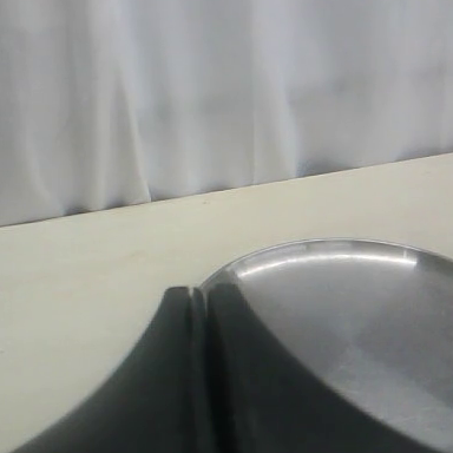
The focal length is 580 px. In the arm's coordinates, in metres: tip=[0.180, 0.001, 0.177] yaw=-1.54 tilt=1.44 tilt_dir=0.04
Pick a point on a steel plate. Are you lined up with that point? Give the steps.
Steel plate: at (404, 333)
Going straight down, the gripper lands: below the picture
Error right in the picture ≈ 0.137 m
Error up in the picture ≈ 0.239 m
Picture right, in the arm's axes = (cos(yaw), sin(yaw)) = (cos(-1.54), sin(-1.54)) = (0.031, -1.000)
Picture up, in the arm's axes = (-sin(yaw), cos(yaw)) = (1.000, 0.031)
Move = error right * picture right + error up * picture up = 0.137 * (0.031, -1.000) + 0.239 * (1.000, 0.031) = (0.243, -0.130) m
Goal = tip + move = (0.180, 0.001) + (0.243, -0.130) = (0.423, -0.129) m
Distance to move = sqrt(0.243^2 + (-0.130)^2) = 0.276 m
Lined up (within 0.02 m)? 0.276 >= 0.02, so no
